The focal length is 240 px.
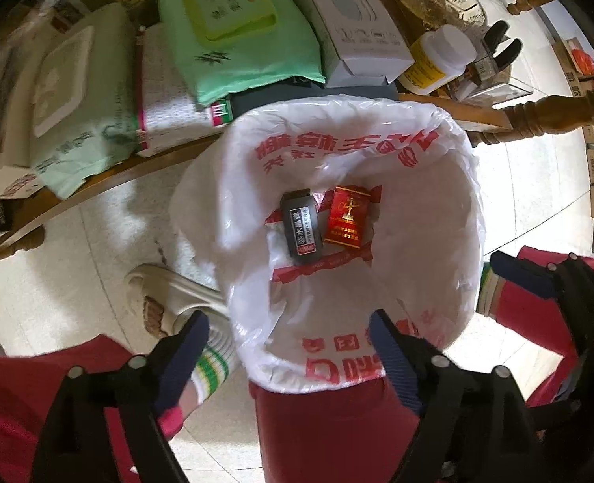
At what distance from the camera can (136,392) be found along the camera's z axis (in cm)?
5.3

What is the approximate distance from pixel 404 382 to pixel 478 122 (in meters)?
0.317

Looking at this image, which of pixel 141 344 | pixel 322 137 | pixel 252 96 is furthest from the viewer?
pixel 141 344

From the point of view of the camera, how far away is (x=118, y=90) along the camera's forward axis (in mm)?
123

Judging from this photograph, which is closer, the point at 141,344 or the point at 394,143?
the point at 394,143

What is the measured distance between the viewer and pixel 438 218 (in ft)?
0.716

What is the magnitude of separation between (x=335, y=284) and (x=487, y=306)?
0.752ft

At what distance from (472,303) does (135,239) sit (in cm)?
48.1

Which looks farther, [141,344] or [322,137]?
[141,344]

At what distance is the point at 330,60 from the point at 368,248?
25.2cm

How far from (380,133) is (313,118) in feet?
0.220

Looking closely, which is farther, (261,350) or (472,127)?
(472,127)

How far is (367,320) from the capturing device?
249 millimetres

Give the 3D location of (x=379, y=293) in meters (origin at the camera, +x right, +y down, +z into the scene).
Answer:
(0.102, 0.064, 0.283)

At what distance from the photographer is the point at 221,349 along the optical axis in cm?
29.1

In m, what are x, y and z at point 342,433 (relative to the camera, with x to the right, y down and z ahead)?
(0.057, 0.227, 0.218)

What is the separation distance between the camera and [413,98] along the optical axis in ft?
0.660

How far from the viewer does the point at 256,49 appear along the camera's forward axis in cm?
12.7

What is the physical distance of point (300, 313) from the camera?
281 millimetres

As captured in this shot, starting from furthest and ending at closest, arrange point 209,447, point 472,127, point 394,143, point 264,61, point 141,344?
point 209,447
point 141,344
point 472,127
point 394,143
point 264,61

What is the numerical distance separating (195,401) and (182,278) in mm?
216

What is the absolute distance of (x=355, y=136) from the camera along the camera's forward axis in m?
0.187

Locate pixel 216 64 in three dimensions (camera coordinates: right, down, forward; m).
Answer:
(-0.051, -0.118, 0.122)
